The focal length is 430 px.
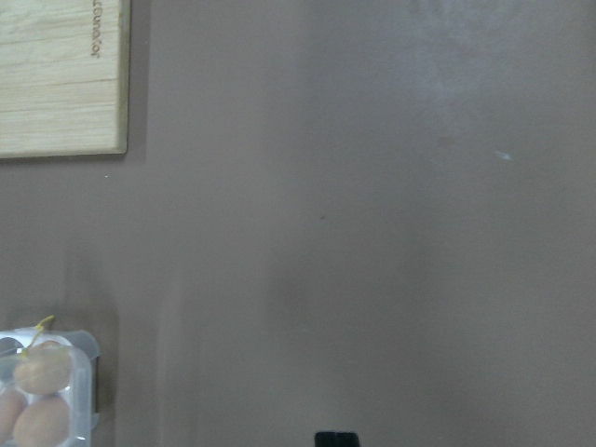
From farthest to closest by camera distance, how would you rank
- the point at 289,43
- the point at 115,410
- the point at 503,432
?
1. the point at 115,410
2. the point at 289,43
3. the point at 503,432

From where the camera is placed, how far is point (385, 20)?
1.154ft

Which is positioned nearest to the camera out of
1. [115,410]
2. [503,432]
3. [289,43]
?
[503,432]

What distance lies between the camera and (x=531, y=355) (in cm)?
32.2

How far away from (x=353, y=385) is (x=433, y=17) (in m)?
0.30

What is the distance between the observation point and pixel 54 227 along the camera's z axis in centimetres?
42.0

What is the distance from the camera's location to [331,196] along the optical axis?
0.36m

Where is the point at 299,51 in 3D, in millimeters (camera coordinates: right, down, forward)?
(0, -146, 368)

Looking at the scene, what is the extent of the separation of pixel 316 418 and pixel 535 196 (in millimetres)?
247

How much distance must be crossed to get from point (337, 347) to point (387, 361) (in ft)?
0.14

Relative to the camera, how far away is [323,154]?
1.184 ft

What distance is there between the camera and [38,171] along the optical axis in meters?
0.43

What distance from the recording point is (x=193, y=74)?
390 mm

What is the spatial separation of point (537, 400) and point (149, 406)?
0.32 meters

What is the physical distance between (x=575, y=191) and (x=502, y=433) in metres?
0.19

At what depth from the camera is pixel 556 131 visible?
1.054ft

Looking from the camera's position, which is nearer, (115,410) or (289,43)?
(289,43)

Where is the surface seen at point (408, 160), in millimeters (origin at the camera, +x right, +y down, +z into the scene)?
(87, -49, 345)

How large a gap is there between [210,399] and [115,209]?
0.20m

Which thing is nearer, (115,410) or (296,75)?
(296,75)

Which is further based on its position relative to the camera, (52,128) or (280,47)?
(52,128)

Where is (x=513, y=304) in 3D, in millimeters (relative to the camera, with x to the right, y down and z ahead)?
(162, 62, 326)

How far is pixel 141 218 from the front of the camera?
39.9cm
